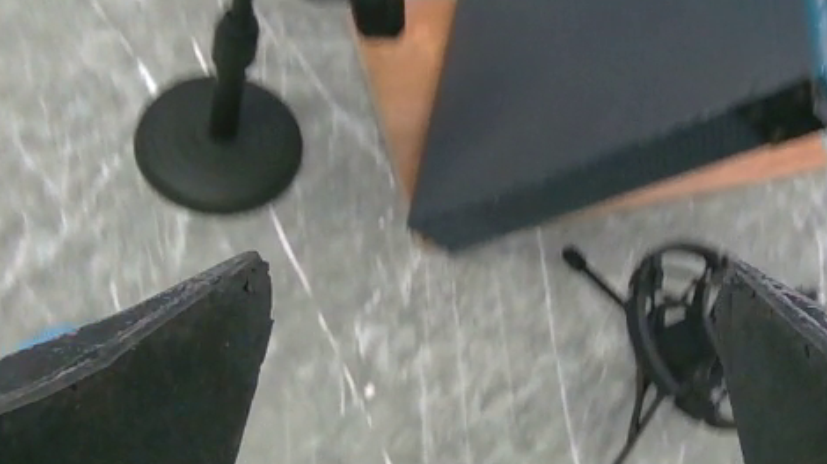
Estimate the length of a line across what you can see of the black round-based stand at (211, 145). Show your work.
Physical span ≈ 10.8 cm
Edges: (134, 145), (301, 145)
Span in the image = 301 - 134 = 167 px
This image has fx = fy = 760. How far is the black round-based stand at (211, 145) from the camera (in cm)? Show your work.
Distance from the camera = focal length * physical span / span in the image = 760 * 10.8 / 167 = 49.1 cm
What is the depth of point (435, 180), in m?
0.52
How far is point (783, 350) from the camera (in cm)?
11.3
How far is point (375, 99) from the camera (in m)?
0.59
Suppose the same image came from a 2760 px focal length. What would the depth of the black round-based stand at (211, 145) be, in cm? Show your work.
Distance from the camera = focal length * physical span / span in the image = 2760 * 10.8 / 167 = 178.5 cm
